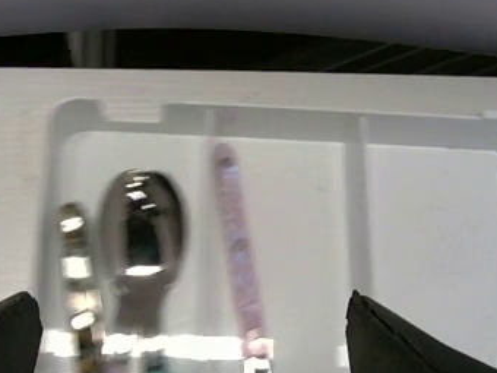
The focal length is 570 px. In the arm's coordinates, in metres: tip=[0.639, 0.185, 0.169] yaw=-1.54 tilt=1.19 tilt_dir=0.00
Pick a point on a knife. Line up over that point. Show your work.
Knife: at (237, 237)
Spot straight below the gripper: (181, 364)
Error right in the picture ≈ 0.028 m
Error up in the picture ≈ 0.065 m
Picture right, in the arm's axes = (cos(yaw), sin(yaw)) = (cos(-1.54), sin(-1.54)) = (0.031, -1.000)
Picture up, in the arm's axes = (-sin(yaw), cos(yaw)) = (1.000, 0.031)
Move = error right × picture right + error up × picture up = 0.028 × (0.031, -1.000) + 0.065 × (1.000, 0.031) = (0.066, -0.026) m
Target = tip + move = (0.639, 0.185) + (0.066, -0.026) = (0.705, 0.159) m
Distance to move = √(0.066² + (-0.026)²) = 0.071 m
Lined up to begin with (within 0.02 m)? 0.071 ≥ 0.02, so no
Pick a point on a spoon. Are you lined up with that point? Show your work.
Spoon: at (143, 230)
Spot straight below the gripper: (181, 364)
Error right in the picture ≈ -0.020 m
Error up in the picture ≈ 0.060 m
Picture right, in the arm's axes = (cos(yaw), sin(yaw)) = (cos(-1.54), sin(-1.54)) = (0.031, -1.000)
Picture up, in the arm's axes = (-sin(yaw), cos(yaw)) = (1.000, 0.031)
Move = error right × picture right + error up × picture up = -0.020 × (0.031, -1.000) + 0.060 × (1.000, 0.031) = (0.059, 0.022) m
Target = tip + move = (0.639, 0.185) + (0.059, 0.022) = (0.698, 0.207) m
Distance to move = √(0.059² + 0.022²) = 0.063 m
Lined up (within 0.02 m)? 0.063 ≥ 0.02, so no
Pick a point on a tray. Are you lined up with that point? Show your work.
Tray: at (434, 252)
Spot straight below the gripper: (181, 364)
Error right in the picture ≈ 0.138 m
Error up in the picture ≈ 0.062 m
Picture right, in the arm's axes = (cos(yaw), sin(yaw)) = (cos(-1.54), sin(-1.54)) = (0.031, -1.000)
Picture up, in the arm's axes = (-sin(yaw), cos(yaw)) = (1.000, 0.031)
Move = error right × picture right + error up × picture up = 0.138 × (0.031, -1.000) + 0.062 × (1.000, 0.031) = (0.066, -0.136) m
Target = tip + move = (0.639, 0.185) + (0.066, -0.136) = (0.705, 0.049) m
Distance to move = √(0.066² + (-0.136)²) = 0.151 m
Lined up (within 0.02 m)? 0.151 ≥ 0.02, so no
